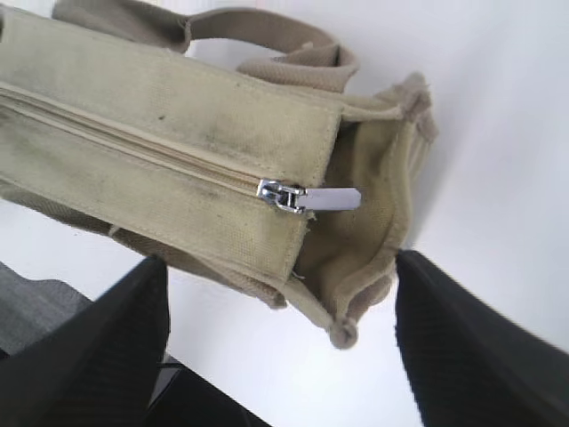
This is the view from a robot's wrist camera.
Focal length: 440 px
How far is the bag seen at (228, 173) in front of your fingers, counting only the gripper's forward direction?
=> Estimated 8.1 centimetres.
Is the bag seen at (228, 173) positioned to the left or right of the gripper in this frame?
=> Going by the photo, left.
